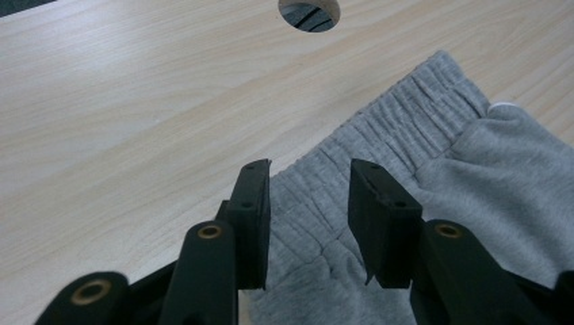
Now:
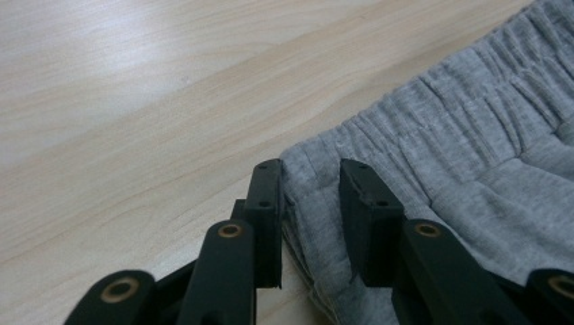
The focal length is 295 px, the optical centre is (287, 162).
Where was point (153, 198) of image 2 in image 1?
[133, 218]
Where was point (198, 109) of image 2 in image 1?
[166, 144]
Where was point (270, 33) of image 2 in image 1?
[225, 77]
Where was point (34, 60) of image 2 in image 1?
[22, 99]
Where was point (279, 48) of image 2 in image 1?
[232, 91]
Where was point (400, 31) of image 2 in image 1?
[329, 78]
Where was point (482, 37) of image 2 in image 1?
[391, 84]
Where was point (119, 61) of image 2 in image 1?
[98, 101]
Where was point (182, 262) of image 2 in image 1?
[157, 265]
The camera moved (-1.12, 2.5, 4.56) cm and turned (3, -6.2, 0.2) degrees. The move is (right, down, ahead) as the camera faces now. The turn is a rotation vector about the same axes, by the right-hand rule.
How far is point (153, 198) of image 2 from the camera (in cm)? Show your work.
Match in image 1: (133, 218)
Lens distortion: small
Without the rotation = (133, 218) rotated by (-3, 6.2, -0.2) degrees = (170, 232)
Shift in y = 232 - 198 = 34 px
Pixels from centre = 232 - 162 = 70 px
Depth = (focal length * move down - pixels from centre * move ahead) / shift = (295 * 2.5 - 70 * 4.56) / 34 = (737.5 - 319.2) / 34 = 418.3 / 34 = 12.3 cm
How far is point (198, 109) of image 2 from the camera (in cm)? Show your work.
Match in image 1: (166, 144)
Lens distortion: small
Without the rotation = (166, 144) rotated by (-3, 6.2, -0.2) degrees = (202, 160)
Shift in y = 160 - 109 = 51 px
Pixels from centre = 160 - 162 = -2 px
Depth = (focal length * move down - pixels from centre * move ahead) / shift = (295 * 2.5 - (-2) * 4.56) / 51 = (737.5 - (-9.12)) / 51 = 746.62 / 51 = 14.6 cm
